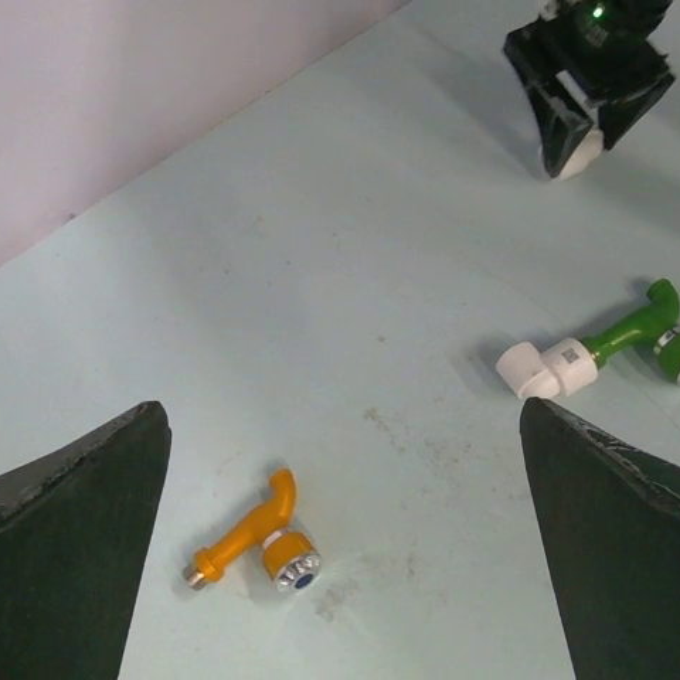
What advance is still needed to bring the fingertips level with the small orange plastic tap at (244,534) (cm)? No need to be exact. Spell it out. ten centimetres
How much do the fingers need to go left or right to get in line with the small orange plastic tap at (244,534) (cm)? No need to be exact. Spell it out. left: eight centimetres
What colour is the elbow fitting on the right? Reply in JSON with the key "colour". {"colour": "white"}
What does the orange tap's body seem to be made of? Plastic
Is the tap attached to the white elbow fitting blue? No, it's green.
